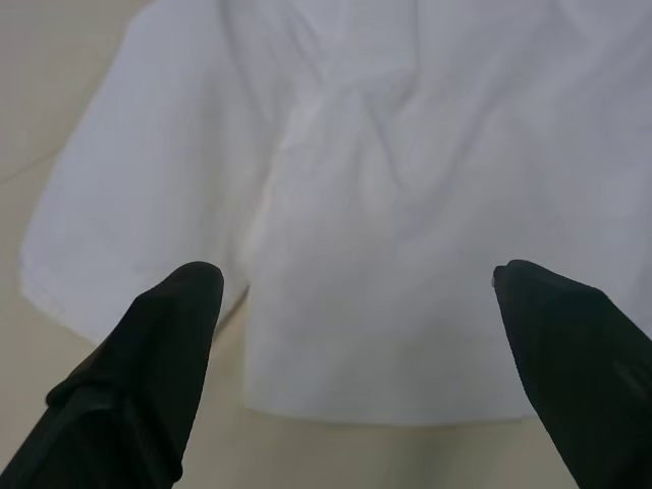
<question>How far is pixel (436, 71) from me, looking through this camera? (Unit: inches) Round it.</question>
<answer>9 inches or so.</answer>
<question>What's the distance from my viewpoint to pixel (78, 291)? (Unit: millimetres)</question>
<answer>Roughly 173 millimetres from the viewpoint.</answer>
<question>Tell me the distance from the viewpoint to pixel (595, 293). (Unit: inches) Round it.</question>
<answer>Roughly 3 inches.</answer>
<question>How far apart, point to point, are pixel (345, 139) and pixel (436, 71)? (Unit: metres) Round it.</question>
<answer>~0.07 metres</answer>
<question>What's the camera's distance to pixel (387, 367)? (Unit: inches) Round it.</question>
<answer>About 6 inches.</answer>
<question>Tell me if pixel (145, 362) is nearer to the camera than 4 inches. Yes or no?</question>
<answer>yes</answer>
